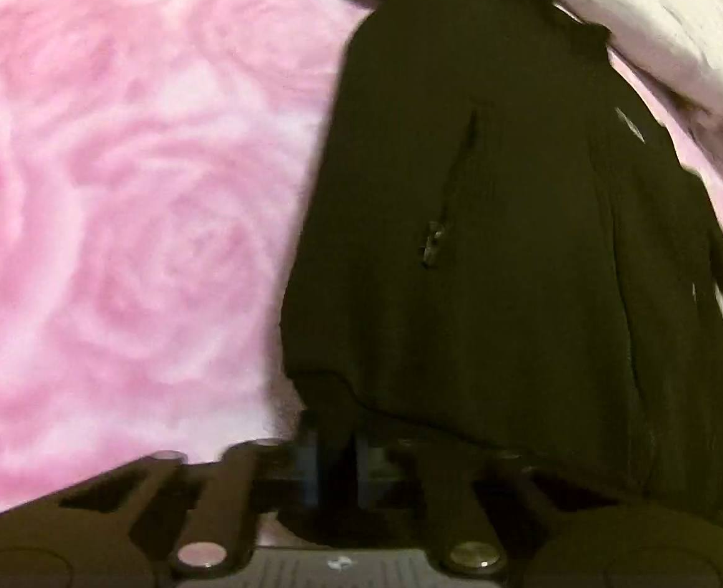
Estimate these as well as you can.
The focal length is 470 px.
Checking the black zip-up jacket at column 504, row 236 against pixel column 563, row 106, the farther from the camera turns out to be pixel column 563, row 106.
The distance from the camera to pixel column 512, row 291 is 22.9 centimetres.
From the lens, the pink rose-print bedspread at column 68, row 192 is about 15.5 centimetres away.
